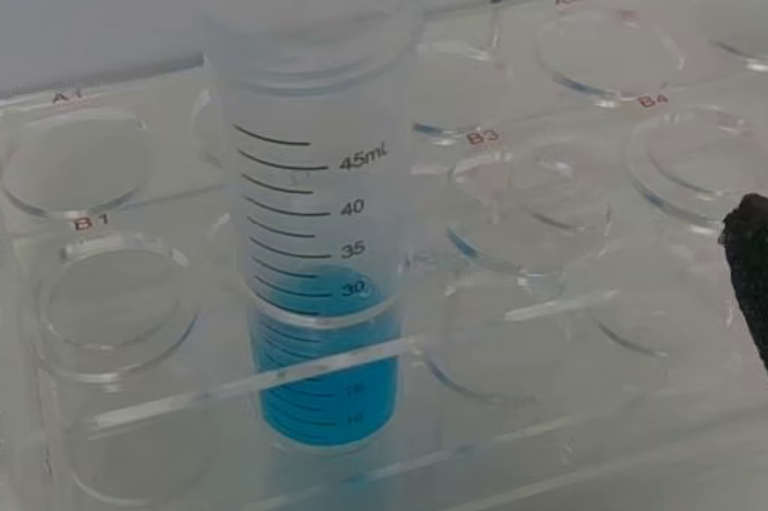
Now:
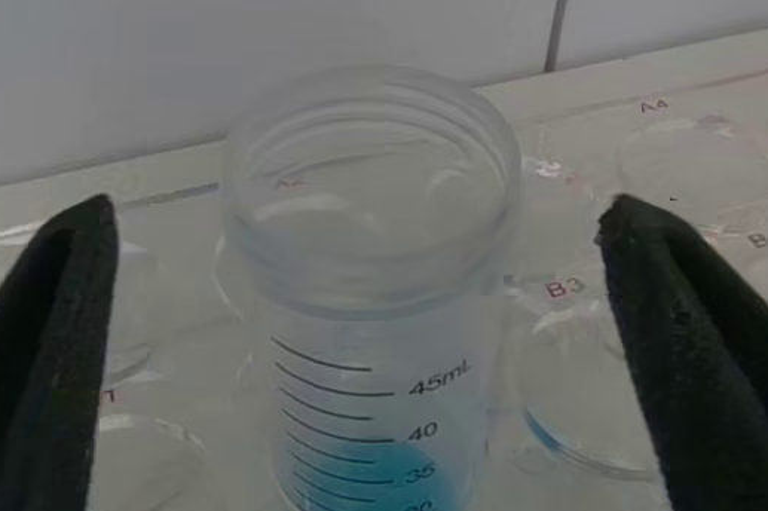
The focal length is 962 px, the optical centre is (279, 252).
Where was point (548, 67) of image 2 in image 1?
out of view
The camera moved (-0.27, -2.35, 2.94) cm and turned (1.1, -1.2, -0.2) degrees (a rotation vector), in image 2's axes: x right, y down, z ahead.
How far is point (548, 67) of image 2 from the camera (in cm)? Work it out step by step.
In image 1: out of view, so can't triangulate
Estimated depth ≈ 30.9 cm
